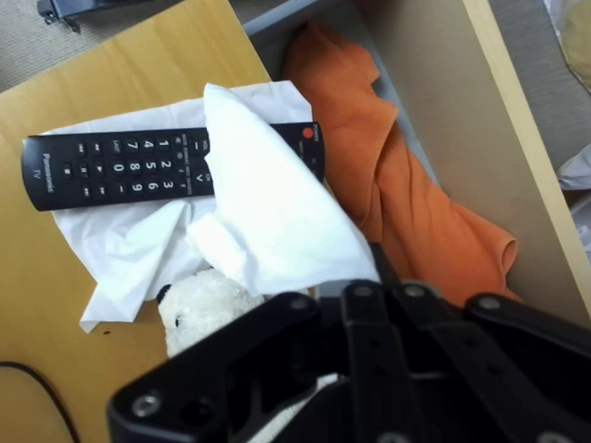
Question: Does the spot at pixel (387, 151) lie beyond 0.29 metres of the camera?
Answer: yes

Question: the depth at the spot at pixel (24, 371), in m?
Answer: 0.315 metres

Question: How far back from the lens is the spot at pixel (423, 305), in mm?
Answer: 122 millimetres

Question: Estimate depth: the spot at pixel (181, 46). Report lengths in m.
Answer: 0.334 metres

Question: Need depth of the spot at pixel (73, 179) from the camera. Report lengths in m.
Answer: 0.293 metres

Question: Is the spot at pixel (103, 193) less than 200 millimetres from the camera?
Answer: no

